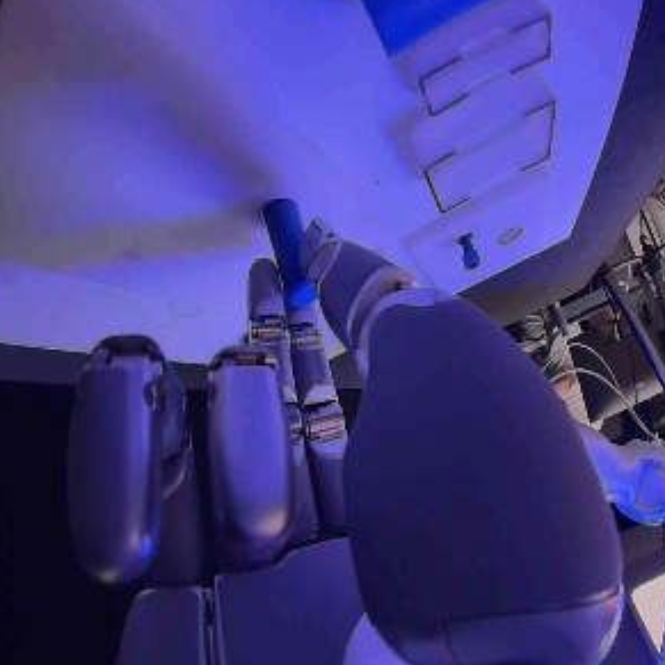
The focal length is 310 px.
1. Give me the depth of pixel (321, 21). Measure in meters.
0.08 meters.
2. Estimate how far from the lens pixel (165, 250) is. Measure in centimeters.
15 centimeters.
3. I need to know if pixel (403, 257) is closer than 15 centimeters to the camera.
No.
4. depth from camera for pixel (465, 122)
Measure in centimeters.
11 centimeters.
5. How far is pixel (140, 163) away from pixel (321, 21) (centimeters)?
8 centimeters.
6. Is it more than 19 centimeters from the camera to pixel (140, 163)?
No.
